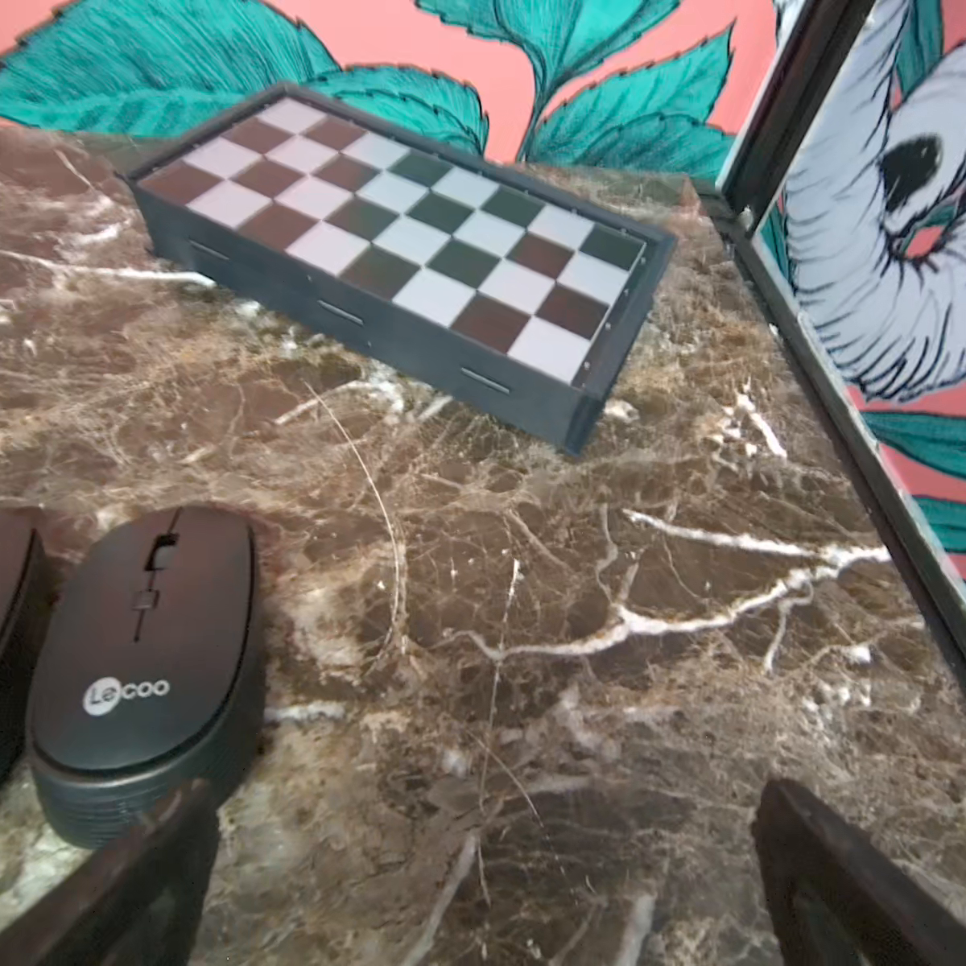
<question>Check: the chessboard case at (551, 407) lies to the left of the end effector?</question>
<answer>No</answer>
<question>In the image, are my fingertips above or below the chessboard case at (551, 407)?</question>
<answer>Below</answer>
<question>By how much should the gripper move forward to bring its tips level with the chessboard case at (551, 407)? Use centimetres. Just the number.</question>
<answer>15.9</answer>
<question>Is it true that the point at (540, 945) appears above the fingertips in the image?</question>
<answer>No</answer>
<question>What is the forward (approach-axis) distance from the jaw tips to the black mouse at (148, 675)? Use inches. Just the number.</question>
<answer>2.0</answer>
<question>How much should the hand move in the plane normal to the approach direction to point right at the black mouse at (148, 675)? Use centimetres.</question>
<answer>9.5 left, 2.2 down</answer>
